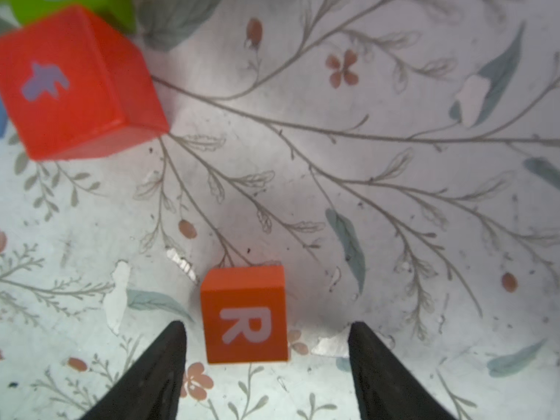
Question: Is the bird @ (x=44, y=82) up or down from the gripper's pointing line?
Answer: Move the gripper up.

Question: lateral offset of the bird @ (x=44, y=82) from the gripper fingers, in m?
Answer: Something like 0.059 metres left.

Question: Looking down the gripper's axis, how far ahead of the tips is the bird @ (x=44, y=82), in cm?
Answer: About 0.7 centimetres, forward only.

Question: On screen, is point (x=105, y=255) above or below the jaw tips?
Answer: Point (x=105, y=255) appears above the jaw tips in the image.

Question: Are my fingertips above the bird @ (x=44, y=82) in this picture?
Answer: No.

